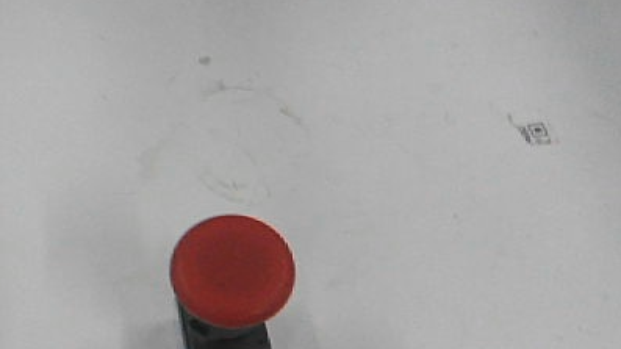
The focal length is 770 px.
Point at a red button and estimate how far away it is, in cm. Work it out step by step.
Pixel: (230, 265)
Opposite edges: (171, 271), (294, 271)
Span in pixels = 294 − 171 = 123 px
Actual span ≈ 3.8 cm
Depth = focal length × actual span ÷ span in pixels = 770 × 3.8 ÷ 123 = 23.8 cm
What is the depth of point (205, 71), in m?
0.370
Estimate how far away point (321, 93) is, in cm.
37.0
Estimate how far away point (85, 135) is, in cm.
35.0
